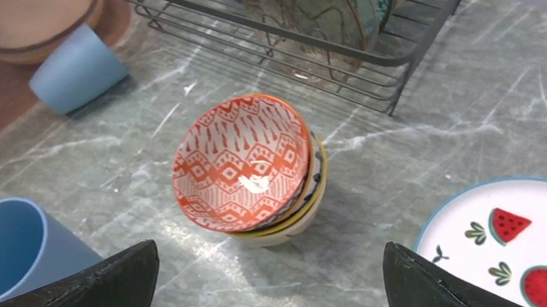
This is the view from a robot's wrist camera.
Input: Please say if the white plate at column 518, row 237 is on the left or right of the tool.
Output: right
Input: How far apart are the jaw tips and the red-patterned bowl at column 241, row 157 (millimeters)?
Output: 226 millimeters
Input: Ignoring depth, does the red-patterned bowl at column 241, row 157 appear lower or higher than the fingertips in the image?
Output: higher
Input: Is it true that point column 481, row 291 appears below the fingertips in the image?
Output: yes
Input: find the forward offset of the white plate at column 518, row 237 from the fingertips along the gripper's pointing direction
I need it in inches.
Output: 4.9 inches
